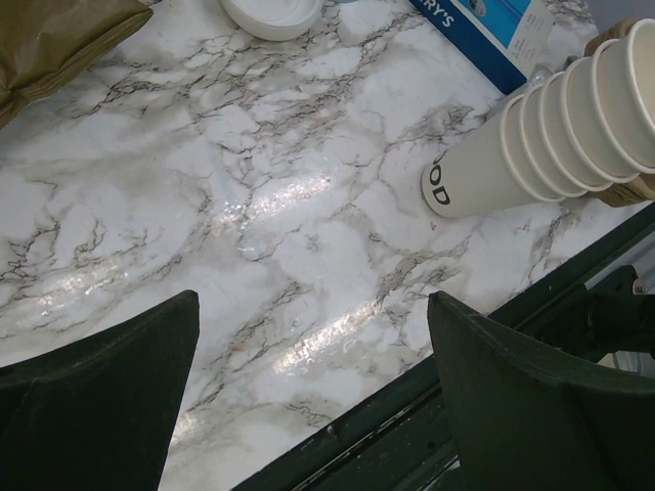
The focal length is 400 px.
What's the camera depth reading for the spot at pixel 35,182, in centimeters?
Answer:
27.0 cm
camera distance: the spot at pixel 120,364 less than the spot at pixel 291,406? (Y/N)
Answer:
Y
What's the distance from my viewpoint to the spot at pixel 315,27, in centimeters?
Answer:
37.8 cm
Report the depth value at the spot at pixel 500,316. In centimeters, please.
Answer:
42.2 cm
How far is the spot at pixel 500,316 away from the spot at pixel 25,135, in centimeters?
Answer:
44.3 cm
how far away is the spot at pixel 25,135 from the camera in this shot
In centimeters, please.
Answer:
27.2 cm
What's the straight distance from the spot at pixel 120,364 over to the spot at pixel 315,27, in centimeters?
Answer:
37.4 cm
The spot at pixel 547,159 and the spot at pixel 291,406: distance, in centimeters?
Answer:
26.2 cm
